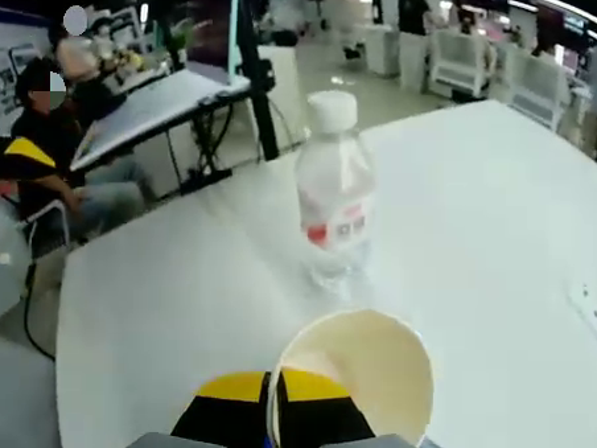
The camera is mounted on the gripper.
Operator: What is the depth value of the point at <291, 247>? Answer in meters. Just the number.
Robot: 0.313
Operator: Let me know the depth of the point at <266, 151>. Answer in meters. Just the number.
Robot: 0.570
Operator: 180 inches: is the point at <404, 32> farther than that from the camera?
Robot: No
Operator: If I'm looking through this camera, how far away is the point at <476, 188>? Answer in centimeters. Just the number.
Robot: 36.4
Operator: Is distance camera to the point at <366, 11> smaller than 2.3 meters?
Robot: No
